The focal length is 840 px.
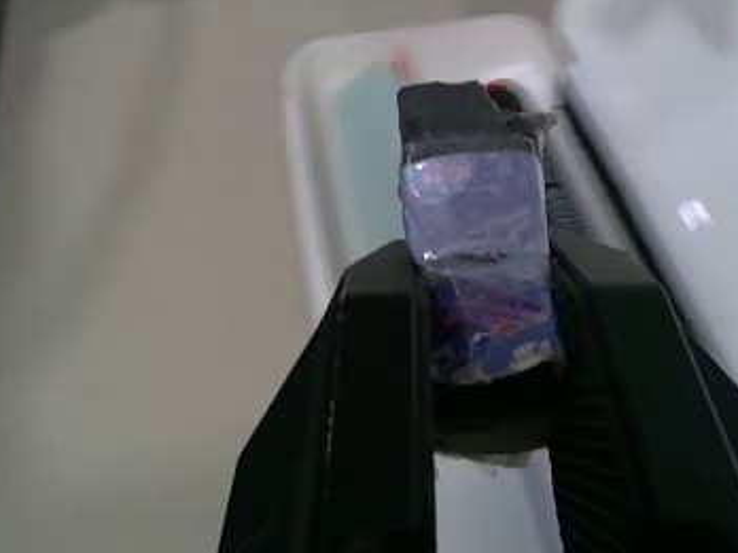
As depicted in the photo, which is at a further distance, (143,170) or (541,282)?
(143,170)

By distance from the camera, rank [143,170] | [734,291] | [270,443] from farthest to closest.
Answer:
[143,170] → [734,291] → [270,443]

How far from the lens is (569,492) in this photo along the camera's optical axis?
0.08m

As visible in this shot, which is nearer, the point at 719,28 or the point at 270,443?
the point at 270,443

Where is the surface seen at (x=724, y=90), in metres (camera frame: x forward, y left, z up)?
(0.219, -0.097, 0.051)

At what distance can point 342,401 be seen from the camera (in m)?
0.07

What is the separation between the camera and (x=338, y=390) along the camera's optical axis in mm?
67

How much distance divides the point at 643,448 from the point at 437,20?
0.26 metres

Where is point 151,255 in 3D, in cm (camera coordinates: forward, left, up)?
(23.8, 6.0, 0.6)

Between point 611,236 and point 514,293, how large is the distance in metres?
0.16

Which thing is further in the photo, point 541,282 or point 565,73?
point 565,73

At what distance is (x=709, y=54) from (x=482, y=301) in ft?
0.59

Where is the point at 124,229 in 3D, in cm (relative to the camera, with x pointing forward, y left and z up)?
(24.4, 7.0, 1.4)

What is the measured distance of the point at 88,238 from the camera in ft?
0.80

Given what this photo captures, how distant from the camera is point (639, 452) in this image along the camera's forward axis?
62mm

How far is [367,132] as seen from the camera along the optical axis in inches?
10.21

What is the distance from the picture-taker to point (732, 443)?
2.50 inches

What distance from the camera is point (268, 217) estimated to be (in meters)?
0.24

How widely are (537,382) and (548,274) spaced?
1.0cm

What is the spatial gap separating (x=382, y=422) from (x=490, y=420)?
0.065 ft

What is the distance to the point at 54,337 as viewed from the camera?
22.2cm

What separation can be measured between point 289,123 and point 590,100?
9.4 centimetres

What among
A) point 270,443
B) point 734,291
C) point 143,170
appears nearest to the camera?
point 270,443
